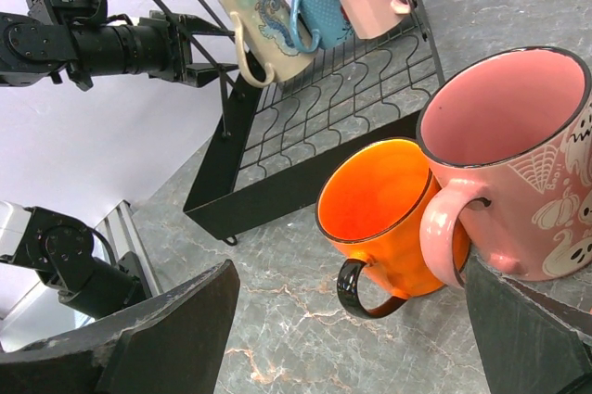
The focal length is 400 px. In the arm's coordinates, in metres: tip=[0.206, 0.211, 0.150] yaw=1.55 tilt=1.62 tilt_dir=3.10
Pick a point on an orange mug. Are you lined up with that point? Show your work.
Orange mug: pixel (379, 190)
Where the gripper would land, going straight down: (467, 391)
Gap right in the picture ~ -0.024 m
Gap up in the picture ~ 0.134 m
Picture right, in the arm's axes = (cos(yaw), sin(yaw)) = (cos(1.55), sin(1.55)) = (0.021, 1.000)
Picture up, in the arm's axes = (-sin(yaw), cos(yaw)) = (-1.000, 0.021)
Move = gap right * picture right + gap up * picture up = -0.024 * (0.021, 1.000) + 0.134 * (-1.000, 0.021) = (-0.135, -0.021) m
Target = tip + move = (0.206, 0.211) + (-0.135, -0.021) = (0.071, 0.190) m
Distance to move = sqrt((-0.135)**2 + (-0.021)**2) = 0.137 m
Lined up (within 0.02 m)? 0.137 >= 0.02, so no
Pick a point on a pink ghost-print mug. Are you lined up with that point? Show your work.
Pink ghost-print mug: pixel (508, 132)
Where the gripper would land, going straight down: (467, 391)
Gap right in the picture ~ 0.073 m
Gap up in the picture ~ 0.123 m
Picture right, in the arm's axes = (cos(yaw), sin(yaw)) = (cos(1.55), sin(1.55)) = (0.021, 1.000)
Picture up, in the arm's axes = (-sin(yaw), cos(yaw)) = (-1.000, 0.021)
Move = gap right * picture right + gap up * picture up = 0.073 * (0.021, 1.000) + 0.123 * (-1.000, 0.021) = (-0.121, 0.076) m
Target = tip + move = (0.206, 0.211) + (-0.121, 0.076) = (0.085, 0.287) m
Distance to move = sqrt((-0.121)**2 + 0.076**2) = 0.143 m
Lined up (within 0.02 m)? 0.143 >= 0.02, so no
